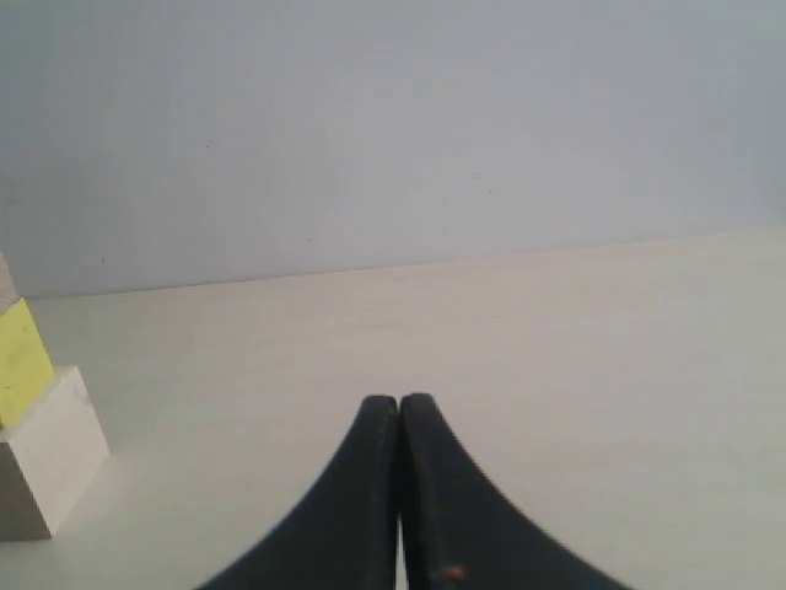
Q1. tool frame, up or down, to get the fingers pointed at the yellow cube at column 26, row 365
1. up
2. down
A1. 2

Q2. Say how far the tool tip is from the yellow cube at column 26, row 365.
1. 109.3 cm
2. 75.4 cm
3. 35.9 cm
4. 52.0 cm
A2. 3

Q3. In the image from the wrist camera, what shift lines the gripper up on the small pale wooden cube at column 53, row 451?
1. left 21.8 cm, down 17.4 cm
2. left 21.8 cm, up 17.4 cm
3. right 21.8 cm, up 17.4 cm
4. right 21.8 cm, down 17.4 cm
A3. 1

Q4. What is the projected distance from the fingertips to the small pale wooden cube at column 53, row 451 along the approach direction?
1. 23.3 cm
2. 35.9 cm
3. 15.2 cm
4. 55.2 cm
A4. 1

